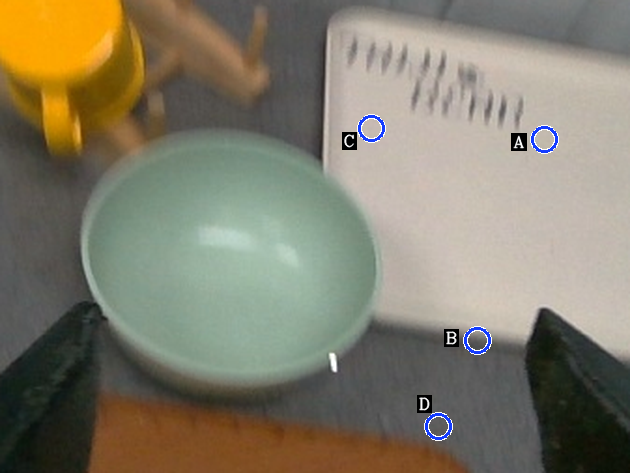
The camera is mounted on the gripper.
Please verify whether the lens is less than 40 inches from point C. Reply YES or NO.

YES

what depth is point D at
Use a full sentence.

Judging by eye, point D is 14.5 inches from the camera.

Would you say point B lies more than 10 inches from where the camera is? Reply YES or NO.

YES

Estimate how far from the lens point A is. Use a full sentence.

In this image, the depth of point A is roughly 21.3 inches.

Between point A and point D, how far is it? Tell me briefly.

Point D and point A are 10.1 inches apart.

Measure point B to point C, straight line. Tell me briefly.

Point B and point C are 6.5 inches apart.

